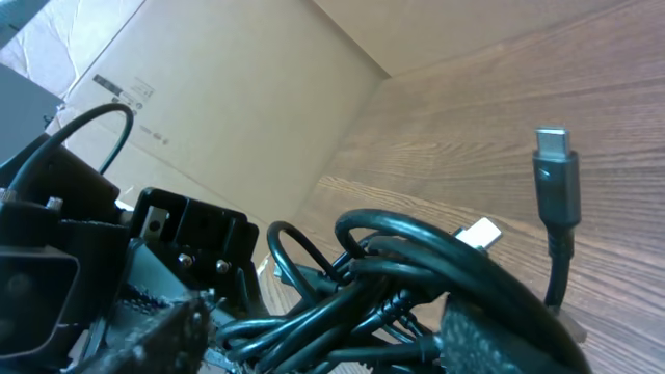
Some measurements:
1. quick q: pixel x=155, y=76 under 40 cm from the cam? Yes or no?
no
2. Quick one: depth of pixel x=409, y=47? (in centimeters)
89.3 cm
3. quick q: pixel x=389, y=193 farther from cam than pixel x=219, y=286? Yes or no?
yes
